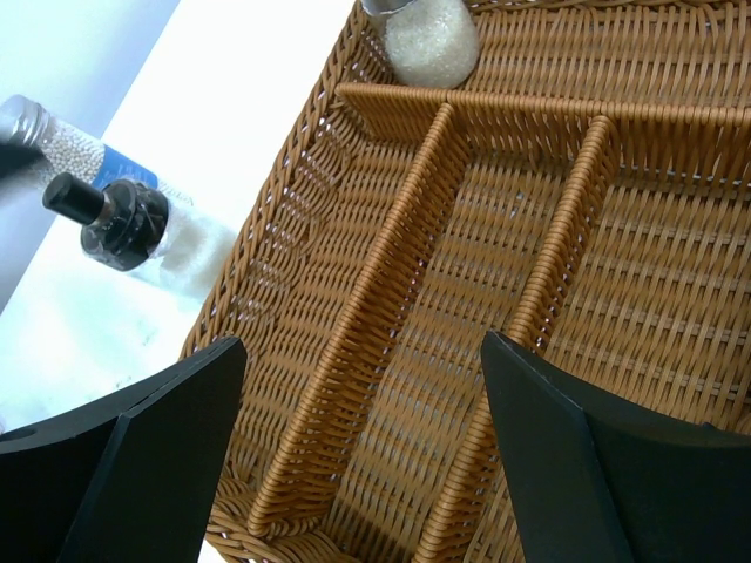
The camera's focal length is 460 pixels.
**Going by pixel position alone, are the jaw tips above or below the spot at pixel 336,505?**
above

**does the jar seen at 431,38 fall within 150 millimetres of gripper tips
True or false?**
false

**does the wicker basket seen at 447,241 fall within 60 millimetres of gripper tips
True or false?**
false

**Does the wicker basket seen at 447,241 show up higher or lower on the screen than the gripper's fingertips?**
higher

